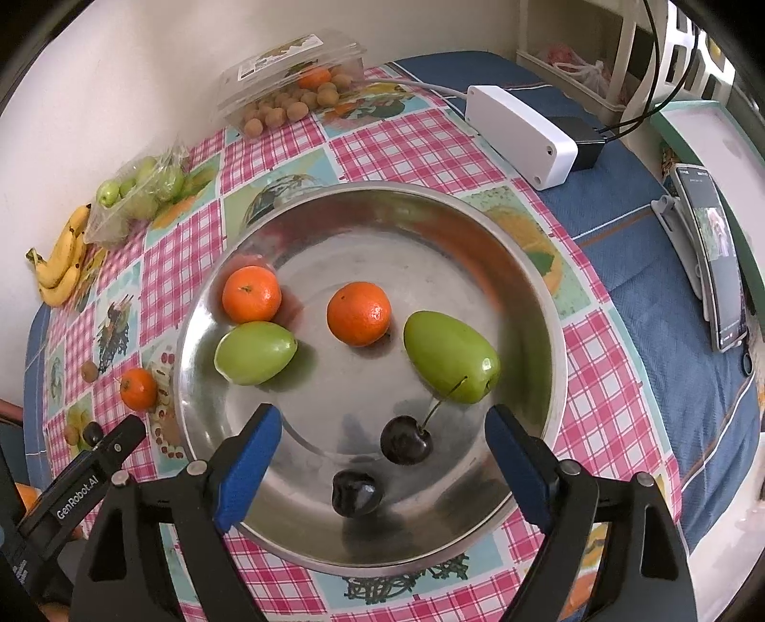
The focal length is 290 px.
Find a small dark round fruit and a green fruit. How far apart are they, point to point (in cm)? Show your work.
Small dark round fruit: pixel (405, 441), depth ≈ 13.6 cm
Green fruit: pixel (447, 350), depth ≈ 13.5 cm
Difference across the image ≈ 4.9 cm
Depth difference = 13.6 - 13.5 = 0.1 cm
Straight-line distance = √(difference across the image² + depth difference²) = √(4.9² + 0.1²) = 4.9 cm
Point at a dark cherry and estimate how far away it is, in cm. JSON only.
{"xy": [357, 495], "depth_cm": 13.1}
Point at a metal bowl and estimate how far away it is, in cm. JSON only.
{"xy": [434, 253], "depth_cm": 18.2}
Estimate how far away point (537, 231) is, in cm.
18.1
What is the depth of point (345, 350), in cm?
17.9
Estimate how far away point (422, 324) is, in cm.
14.6
